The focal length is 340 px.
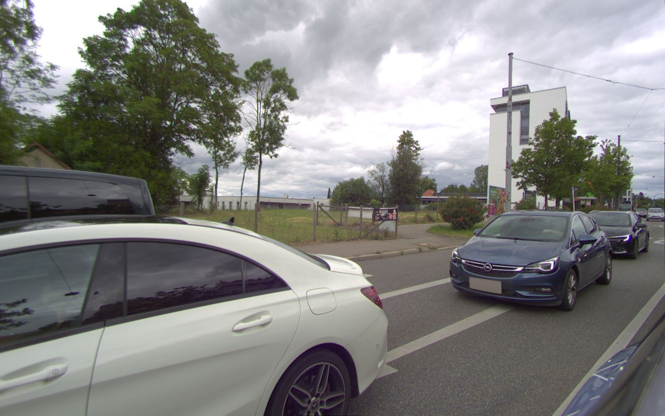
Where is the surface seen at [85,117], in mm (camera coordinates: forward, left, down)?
(22059, 15584, -5364)

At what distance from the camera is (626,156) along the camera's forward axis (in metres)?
42.6

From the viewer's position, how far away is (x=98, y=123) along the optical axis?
20880 mm

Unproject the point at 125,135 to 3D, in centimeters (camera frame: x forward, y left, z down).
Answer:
(2181, 1287, -417)

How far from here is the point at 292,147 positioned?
34.3 m

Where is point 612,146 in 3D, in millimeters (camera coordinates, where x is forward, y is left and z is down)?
(44985, -37184, -7248)

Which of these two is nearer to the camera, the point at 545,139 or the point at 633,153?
the point at 545,139

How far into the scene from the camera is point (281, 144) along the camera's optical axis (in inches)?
1263

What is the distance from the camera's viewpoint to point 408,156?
193 ft

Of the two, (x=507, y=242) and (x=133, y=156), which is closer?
(x=507, y=242)

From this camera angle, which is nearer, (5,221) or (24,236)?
(24,236)

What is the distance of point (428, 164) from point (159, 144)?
44056 millimetres

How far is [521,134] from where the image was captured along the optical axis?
233ft

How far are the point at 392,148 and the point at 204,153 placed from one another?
34.1 meters

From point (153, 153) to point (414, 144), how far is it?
49.7 meters

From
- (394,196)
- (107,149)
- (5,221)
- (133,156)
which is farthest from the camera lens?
(394,196)

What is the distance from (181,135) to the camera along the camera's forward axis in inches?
1081

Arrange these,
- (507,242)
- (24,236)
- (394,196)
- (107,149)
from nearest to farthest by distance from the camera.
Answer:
(24,236) < (507,242) < (107,149) < (394,196)

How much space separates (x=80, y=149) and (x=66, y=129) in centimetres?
183

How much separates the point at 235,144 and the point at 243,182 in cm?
464

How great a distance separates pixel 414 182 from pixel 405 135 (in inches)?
400

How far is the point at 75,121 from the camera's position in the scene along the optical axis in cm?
2154

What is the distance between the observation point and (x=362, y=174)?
57948 mm
